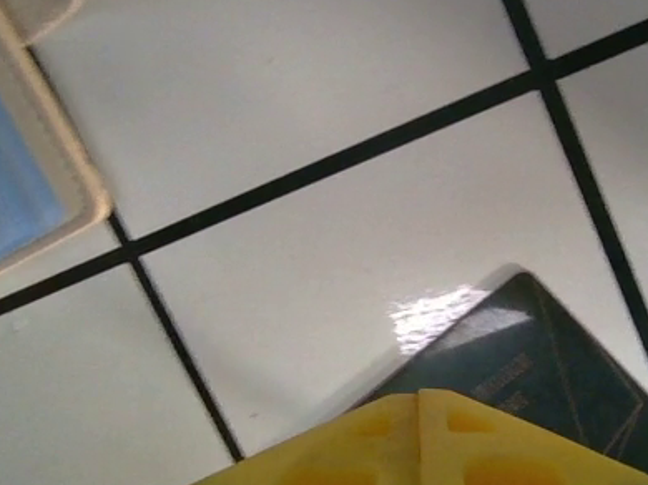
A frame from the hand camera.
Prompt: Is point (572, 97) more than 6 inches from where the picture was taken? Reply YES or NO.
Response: NO

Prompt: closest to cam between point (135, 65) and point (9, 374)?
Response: point (135, 65)

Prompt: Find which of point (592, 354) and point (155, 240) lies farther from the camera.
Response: point (155, 240)

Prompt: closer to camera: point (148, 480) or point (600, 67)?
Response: point (600, 67)

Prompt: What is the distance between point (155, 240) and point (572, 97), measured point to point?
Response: about 3.7 inches

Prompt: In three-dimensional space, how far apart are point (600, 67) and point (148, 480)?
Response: about 5.8 inches

